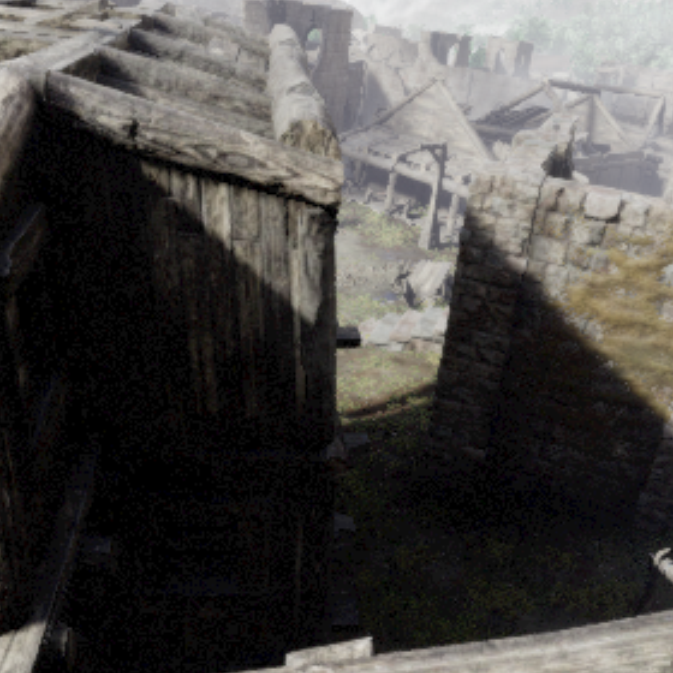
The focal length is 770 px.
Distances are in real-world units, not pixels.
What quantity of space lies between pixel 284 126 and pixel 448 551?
11.3 metres

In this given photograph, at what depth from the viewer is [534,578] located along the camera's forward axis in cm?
1456

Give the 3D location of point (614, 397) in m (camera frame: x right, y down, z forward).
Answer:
(5.69, 1.28, 15.23)

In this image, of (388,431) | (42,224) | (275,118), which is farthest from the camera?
(388,431)

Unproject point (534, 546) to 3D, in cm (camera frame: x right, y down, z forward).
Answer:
(417, 441, 1535)

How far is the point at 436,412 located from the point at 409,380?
286 inches

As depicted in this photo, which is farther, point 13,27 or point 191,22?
point 191,22

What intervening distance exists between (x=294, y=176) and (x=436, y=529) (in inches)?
459

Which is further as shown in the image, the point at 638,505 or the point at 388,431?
the point at 388,431

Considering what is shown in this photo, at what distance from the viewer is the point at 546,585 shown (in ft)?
46.9

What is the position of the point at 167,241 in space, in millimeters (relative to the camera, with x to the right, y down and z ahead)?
(-1362, -737, 6618)

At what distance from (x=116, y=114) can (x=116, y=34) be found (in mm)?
3602

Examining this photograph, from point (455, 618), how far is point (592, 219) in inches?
307

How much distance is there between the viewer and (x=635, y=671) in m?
2.88

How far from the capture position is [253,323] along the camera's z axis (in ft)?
22.6

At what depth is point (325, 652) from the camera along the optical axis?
3.44 metres

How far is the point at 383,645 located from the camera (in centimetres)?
1266

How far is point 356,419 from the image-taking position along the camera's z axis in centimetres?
2173

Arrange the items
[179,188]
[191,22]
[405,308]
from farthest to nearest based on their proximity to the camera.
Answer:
1. [405,308]
2. [191,22]
3. [179,188]

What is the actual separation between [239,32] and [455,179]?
24653 millimetres

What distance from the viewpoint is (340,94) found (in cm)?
6425

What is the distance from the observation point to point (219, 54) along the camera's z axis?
11.4 meters

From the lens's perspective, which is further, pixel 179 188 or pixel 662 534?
pixel 662 534
